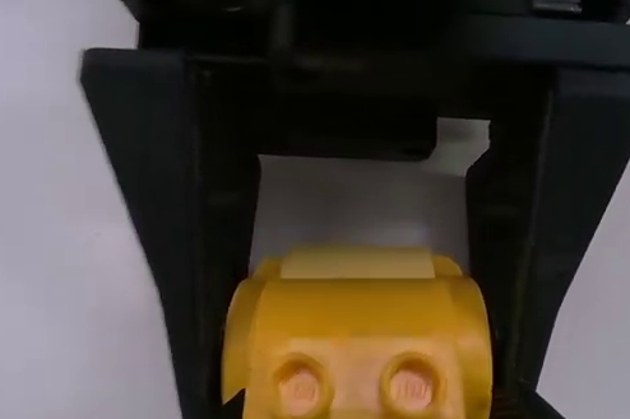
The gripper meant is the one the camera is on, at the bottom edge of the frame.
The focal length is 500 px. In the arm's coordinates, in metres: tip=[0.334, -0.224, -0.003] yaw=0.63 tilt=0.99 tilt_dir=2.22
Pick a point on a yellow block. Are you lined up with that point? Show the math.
Yellow block: pixel (358, 347)
Where the gripper would land if it went straight down: (384, 410)
Error right in the picture ~ -0.004 m
Error up in the picture ~ 0.007 m
Picture right, in the arm's axes = (cos(yaw), sin(yaw)) = (cos(0.63), sin(0.63)) = (0.808, 0.589)
Picture up, in the arm's axes = (-sin(yaw), cos(yaw)) = (-0.589, 0.808)
Move = error right * picture right + error up * picture up = -0.004 * (0.808, 0.589) + 0.007 * (-0.589, 0.808) = (-0.007, 0.003) m
Goal = tip + move = (0.334, -0.224) + (-0.007, 0.003) = (0.327, -0.221) m
Distance to move = sqrt((-0.007)**2 + 0.003**2) = 0.008 m
Lined up (within 0.02 m)? 0.008 < 0.02, so yes
